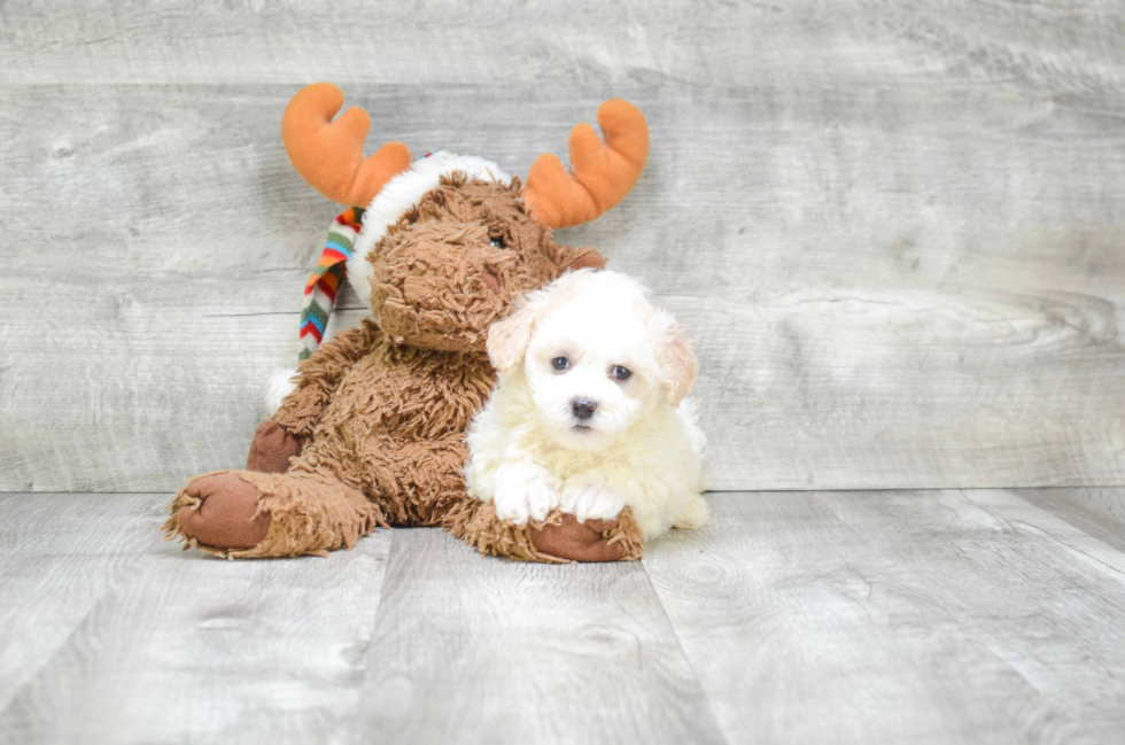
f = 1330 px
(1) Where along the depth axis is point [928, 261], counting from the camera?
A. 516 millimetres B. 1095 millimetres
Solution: B
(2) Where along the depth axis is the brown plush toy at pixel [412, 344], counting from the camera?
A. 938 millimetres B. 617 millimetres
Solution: A
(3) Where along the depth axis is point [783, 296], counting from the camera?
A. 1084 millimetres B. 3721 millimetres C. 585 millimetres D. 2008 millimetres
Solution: A
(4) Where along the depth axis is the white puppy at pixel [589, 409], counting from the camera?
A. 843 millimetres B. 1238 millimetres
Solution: A
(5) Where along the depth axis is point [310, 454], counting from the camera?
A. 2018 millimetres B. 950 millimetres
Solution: B
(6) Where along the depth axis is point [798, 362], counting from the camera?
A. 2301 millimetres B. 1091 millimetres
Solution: B
